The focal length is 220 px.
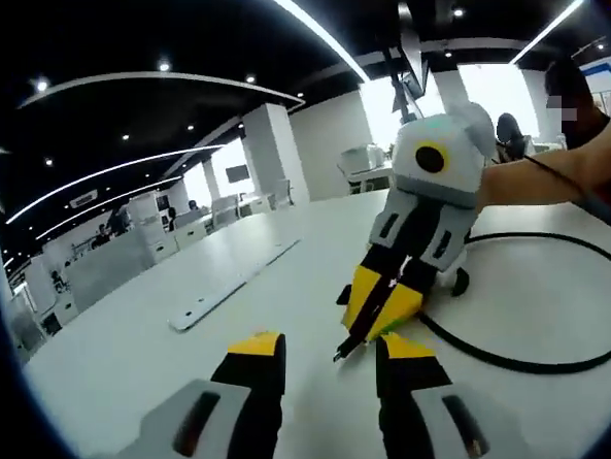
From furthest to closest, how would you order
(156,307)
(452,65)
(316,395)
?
(452,65)
(156,307)
(316,395)

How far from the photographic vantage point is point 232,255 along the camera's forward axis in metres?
0.491

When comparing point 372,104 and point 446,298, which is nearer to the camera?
point 446,298

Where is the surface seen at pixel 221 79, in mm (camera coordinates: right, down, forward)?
(-1308, -2178, 2476)

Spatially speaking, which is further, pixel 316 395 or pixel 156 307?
pixel 156 307

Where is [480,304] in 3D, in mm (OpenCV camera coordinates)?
(138, 61, 124)

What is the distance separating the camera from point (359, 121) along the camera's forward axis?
4.456m

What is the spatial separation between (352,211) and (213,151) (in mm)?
6917

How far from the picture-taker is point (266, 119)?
3925 millimetres

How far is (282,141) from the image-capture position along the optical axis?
4202 mm

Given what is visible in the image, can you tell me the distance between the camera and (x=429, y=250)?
142 millimetres

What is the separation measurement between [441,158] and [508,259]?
146mm

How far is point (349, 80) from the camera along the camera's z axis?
4.077 m

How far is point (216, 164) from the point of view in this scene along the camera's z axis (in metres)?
6.500

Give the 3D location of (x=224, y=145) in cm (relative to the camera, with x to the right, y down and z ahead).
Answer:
(-260.9, -259.9, 616.9)

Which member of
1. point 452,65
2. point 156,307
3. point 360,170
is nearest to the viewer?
point 156,307

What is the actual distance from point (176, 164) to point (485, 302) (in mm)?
7551

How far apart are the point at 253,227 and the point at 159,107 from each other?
371.8 centimetres

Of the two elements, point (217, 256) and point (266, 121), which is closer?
point (217, 256)

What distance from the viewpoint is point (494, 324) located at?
10.0 cm

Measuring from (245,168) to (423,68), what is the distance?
13.884ft

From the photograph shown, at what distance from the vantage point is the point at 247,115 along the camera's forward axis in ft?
13.482

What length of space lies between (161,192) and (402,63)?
8015mm
